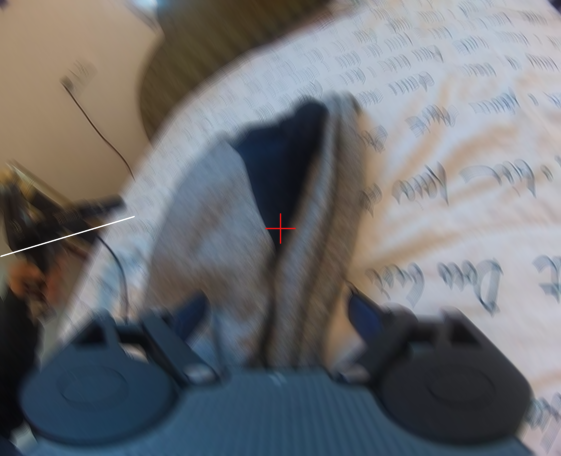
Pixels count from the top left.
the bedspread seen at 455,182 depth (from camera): 0.138 m.
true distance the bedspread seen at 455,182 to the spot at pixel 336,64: 0.297 m.
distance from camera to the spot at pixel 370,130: 0.216 m.
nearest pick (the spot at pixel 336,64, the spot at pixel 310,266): The spot at pixel 310,266.
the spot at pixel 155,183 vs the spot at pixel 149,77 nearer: The spot at pixel 155,183.
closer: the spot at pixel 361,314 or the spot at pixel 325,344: The spot at pixel 361,314.
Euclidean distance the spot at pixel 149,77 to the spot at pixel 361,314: 1.203 m.
